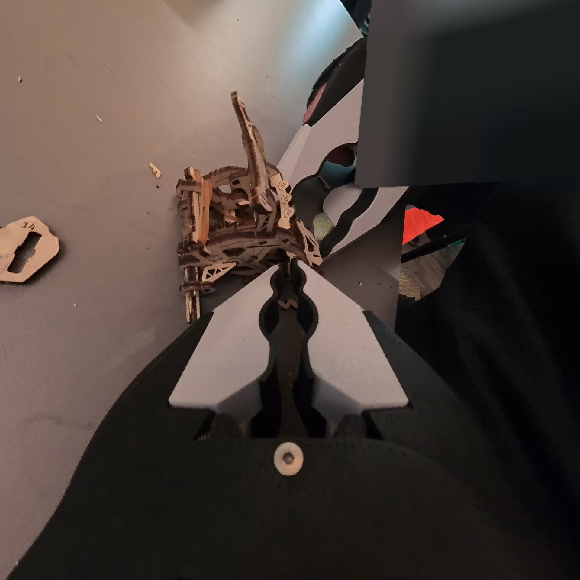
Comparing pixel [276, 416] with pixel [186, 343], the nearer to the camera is pixel [186, 343].
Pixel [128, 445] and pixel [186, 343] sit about 1.2 in from each other.
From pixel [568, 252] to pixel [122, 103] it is 11.0 in.
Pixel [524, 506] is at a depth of 4.7 in.
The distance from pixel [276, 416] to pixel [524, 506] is 5.1 in.
